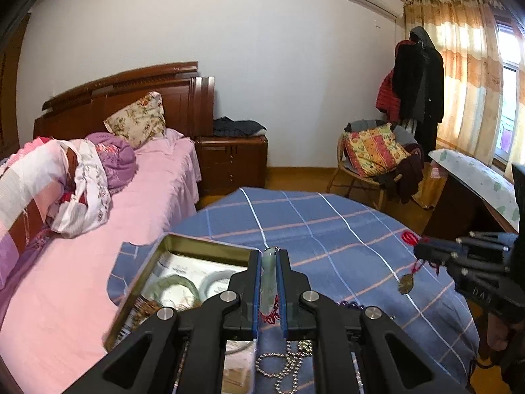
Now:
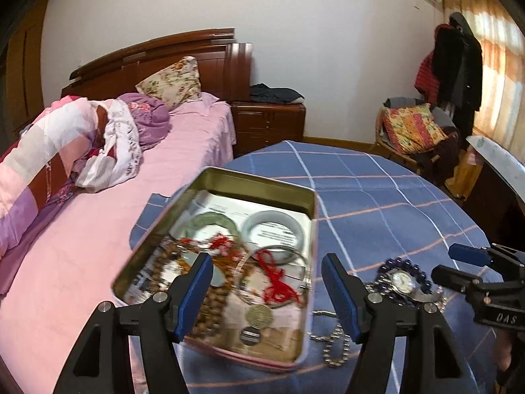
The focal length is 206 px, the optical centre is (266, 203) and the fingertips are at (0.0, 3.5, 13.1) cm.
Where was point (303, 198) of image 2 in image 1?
[251, 256]
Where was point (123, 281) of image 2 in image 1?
[111, 337]
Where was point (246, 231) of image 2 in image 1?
[203, 290]
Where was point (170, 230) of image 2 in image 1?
[141, 291]
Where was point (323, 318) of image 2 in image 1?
[273, 359]
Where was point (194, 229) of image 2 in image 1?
[161, 289]
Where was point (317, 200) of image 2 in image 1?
[265, 256]
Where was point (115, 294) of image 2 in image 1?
[107, 349]
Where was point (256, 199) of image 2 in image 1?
[212, 258]
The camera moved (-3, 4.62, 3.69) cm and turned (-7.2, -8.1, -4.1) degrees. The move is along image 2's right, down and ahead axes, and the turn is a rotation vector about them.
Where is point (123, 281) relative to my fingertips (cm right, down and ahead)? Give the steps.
In image 1: (111, 337)
Lens distortion: too large to triangulate
Estimated depth ≈ 13.0 cm
Right of the camera ≈ -11.8 cm
Down from the camera ≈ 6.5 cm
From the fingertips = (right, down, depth) − fingertips = (-11.8, 6.5, 13.0) − (0.0, 3.5, 13.1) = (-11.8, 3.0, -0.1) cm
If I closed now, would that point be between the fingertips? no
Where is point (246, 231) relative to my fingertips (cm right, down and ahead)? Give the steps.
In image 1: (203, 290)
Lens distortion: too large to triangulate
Estimated depth ≈ 22.6 cm
Right of the camera = (x − centre x) × depth ÷ focal length = (246 − 266) × 22.6 ÷ 206 = -2.2 cm
Down from the camera = (y − centre y) × depth ÷ focal length = (231 − 203) × 22.6 ÷ 206 = 3.1 cm
From the fingertips = (right, down, depth) − fingertips = (-2.2, 3.1, 22.6) − (0.0, 3.5, 13.1) = (-2.2, -0.4, 9.5) cm
If I closed now, would that point be between the fingertips? no
